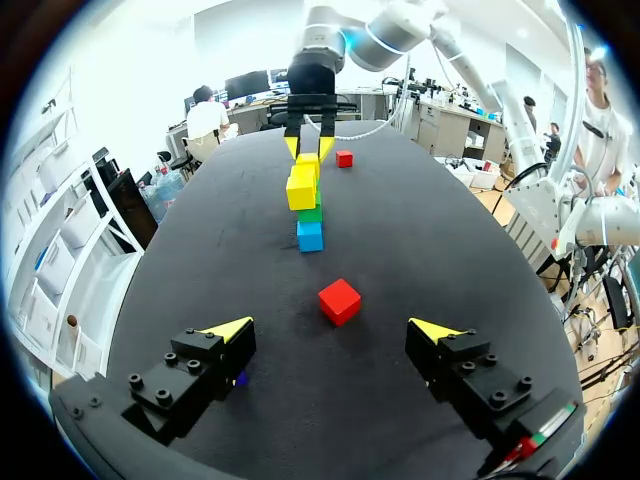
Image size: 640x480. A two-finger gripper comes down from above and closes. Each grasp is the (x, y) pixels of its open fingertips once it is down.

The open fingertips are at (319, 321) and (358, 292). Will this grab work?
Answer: Yes

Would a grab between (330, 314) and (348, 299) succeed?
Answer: No

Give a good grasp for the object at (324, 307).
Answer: [[310, 324], [364, 288]]

